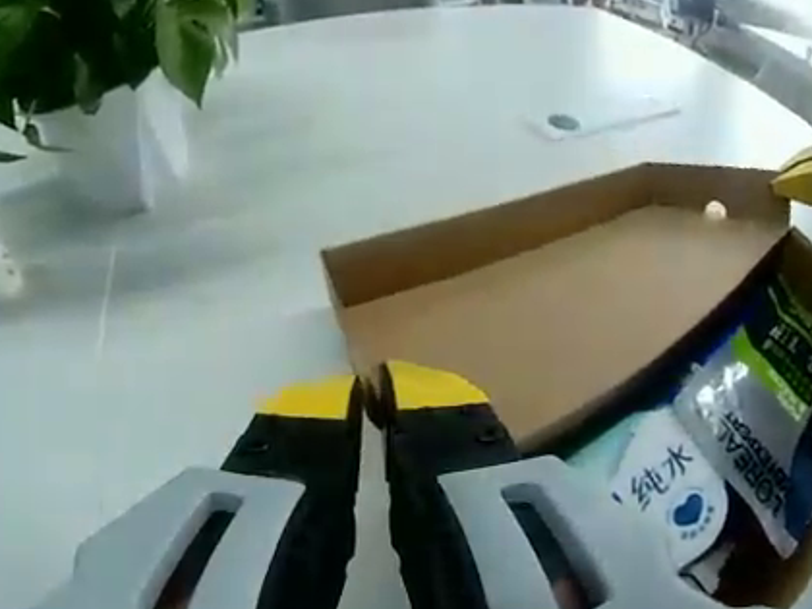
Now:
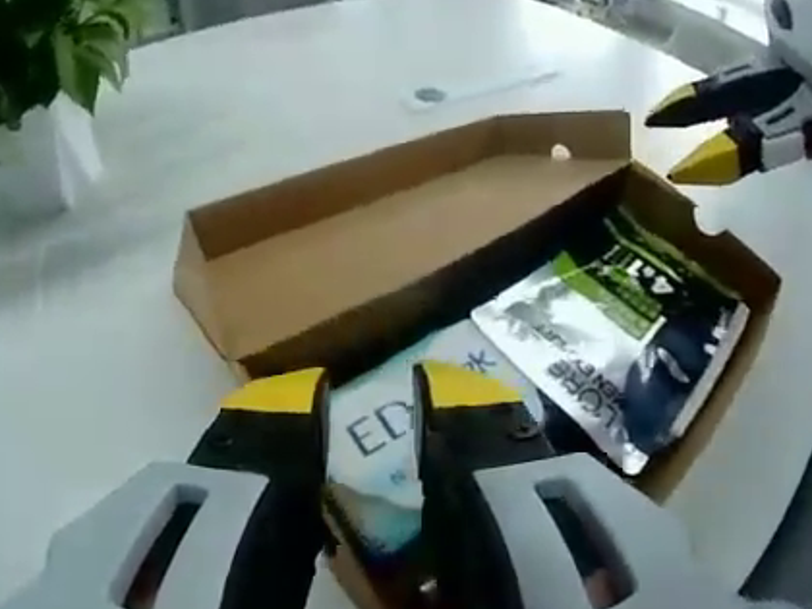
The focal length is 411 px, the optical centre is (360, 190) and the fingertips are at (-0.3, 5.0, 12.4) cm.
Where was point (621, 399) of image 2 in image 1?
[787, 486]
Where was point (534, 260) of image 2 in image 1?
[717, 335]
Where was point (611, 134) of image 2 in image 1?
[776, 196]
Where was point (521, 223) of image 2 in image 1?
[702, 293]
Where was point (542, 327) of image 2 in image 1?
[730, 414]
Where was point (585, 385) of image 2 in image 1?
[762, 475]
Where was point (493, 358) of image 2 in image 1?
[690, 452]
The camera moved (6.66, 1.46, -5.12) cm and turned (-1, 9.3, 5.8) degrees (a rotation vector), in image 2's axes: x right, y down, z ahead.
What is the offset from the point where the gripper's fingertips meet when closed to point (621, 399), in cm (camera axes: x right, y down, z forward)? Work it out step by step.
Same point in image 1: (787, 486)
Lens distortion: too large to triangulate
Depth: about 14.5 cm
Right of the camera: about 12.2 cm
Down from the camera: about 9.8 cm
Offset = (right, down, depth) - fingertips = (12.2, 9.8, 14.5) - (-0.3, 5.0, 12.4) = (12.5, 4.8, 2.1) cm
If I closed now, would that point be between the fingertips? no
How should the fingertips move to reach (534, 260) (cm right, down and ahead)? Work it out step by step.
Same point in image 1: (717, 335)
Lens distortion: too large to triangulate
Depth: about 22.8 cm
Right of the camera: about 10.4 cm
Down from the camera: about 4.1 cm
Offset = (right, down, depth) - fingertips = (10.4, 4.1, 22.8) - (-0.3, 5.0, 12.4) = (10.7, -0.9, 10.4) cm
If I closed now, would that point be between the fingertips? no
